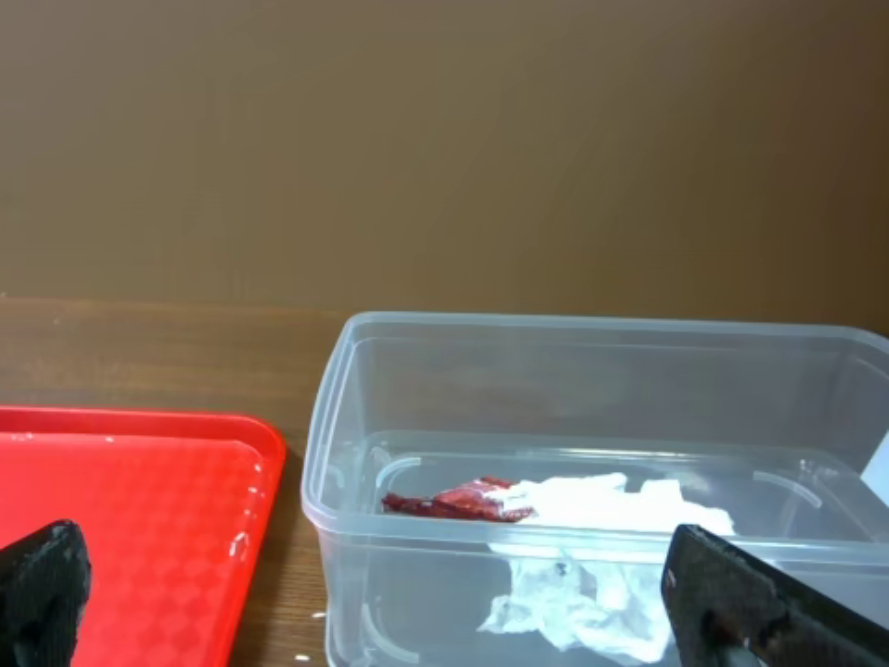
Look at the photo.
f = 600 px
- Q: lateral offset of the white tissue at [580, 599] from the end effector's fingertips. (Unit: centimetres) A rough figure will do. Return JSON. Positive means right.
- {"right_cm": 9}
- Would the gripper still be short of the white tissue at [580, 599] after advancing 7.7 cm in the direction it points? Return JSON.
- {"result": true}
